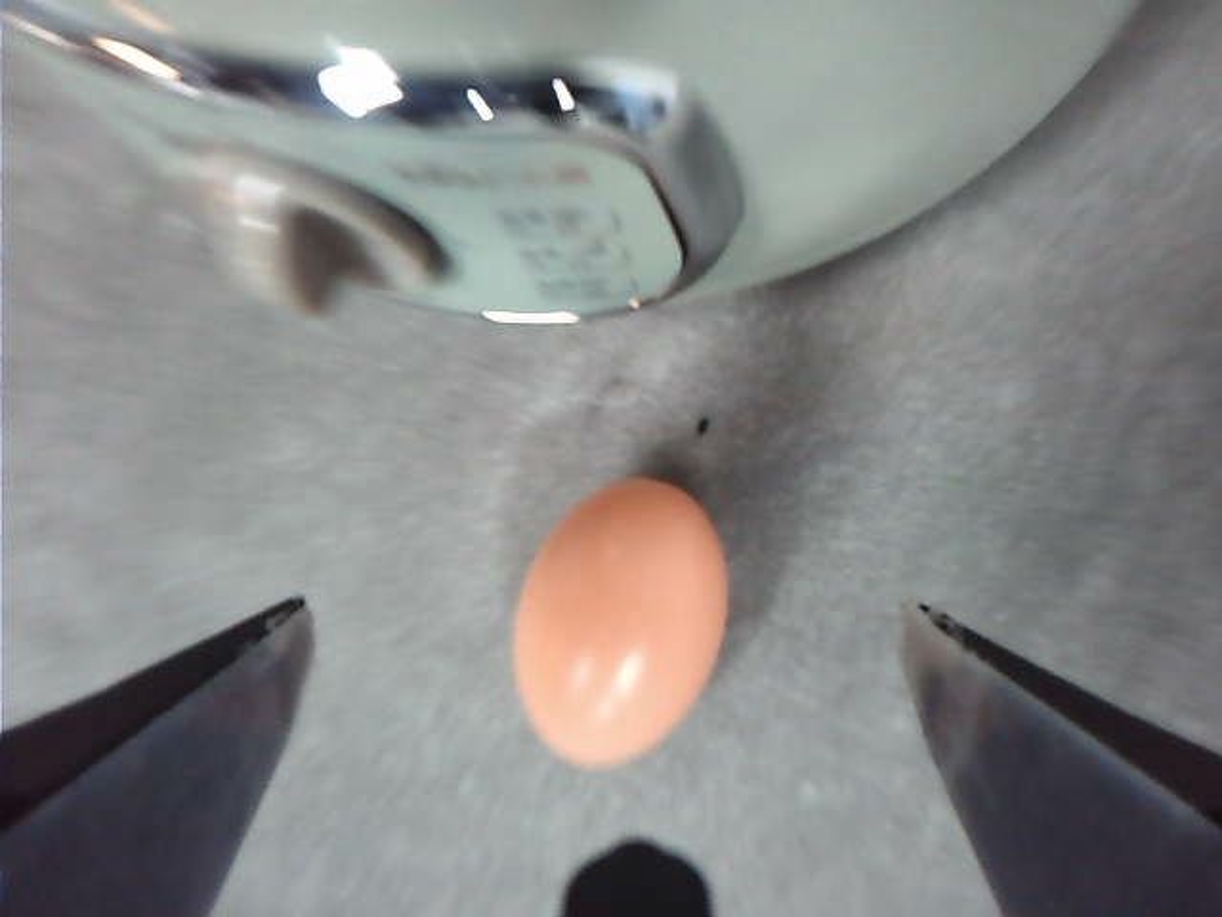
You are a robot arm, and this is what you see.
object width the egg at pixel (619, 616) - 0.043 m
